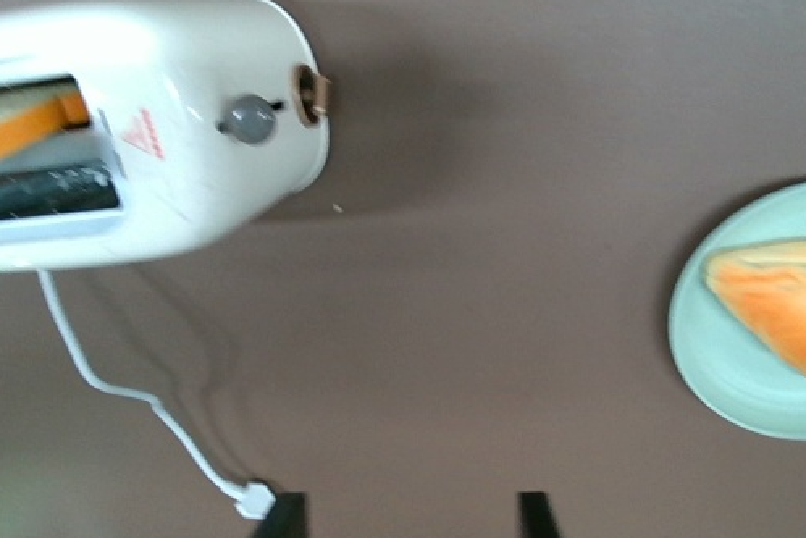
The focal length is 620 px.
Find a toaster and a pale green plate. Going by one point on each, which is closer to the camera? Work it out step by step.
Toaster: pixel (202, 89), depth ≈ 29.6 cm
Pale green plate: pixel (727, 367), depth ≈ 46.3 cm
Compare the depths: 29.6 < 46.3
Closer to the camera: toaster
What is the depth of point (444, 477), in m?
0.561
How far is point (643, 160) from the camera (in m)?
0.420
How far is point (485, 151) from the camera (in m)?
0.435
